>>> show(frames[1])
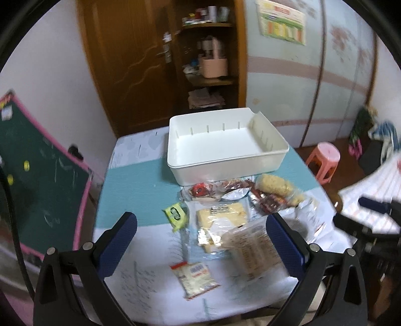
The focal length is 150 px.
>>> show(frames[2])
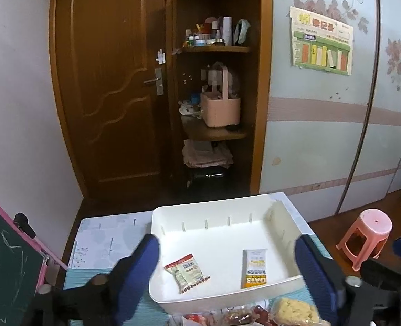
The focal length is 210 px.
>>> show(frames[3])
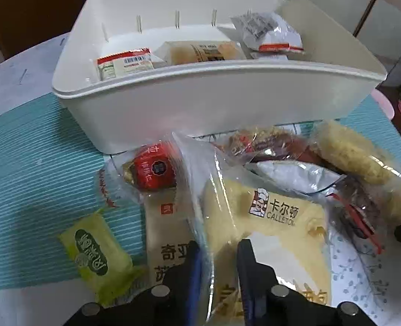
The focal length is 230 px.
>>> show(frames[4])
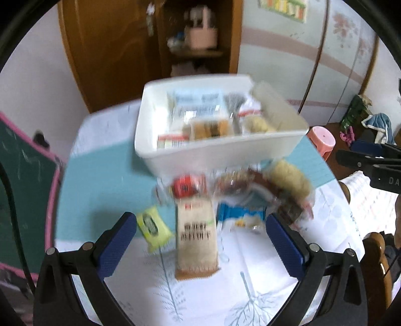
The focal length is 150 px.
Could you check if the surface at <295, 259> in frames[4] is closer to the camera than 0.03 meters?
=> nope
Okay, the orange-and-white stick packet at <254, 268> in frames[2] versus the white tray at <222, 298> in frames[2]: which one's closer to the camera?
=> the white tray
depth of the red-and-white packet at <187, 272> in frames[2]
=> The depth is 0.402 meters.
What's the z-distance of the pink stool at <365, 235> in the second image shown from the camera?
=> About 0.876 meters from the camera.
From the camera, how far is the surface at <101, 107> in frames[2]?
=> The camera is 1.363 meters from the surface at <101, 107> in frames[2].
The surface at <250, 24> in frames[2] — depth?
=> Estimated at 0.757 meters.
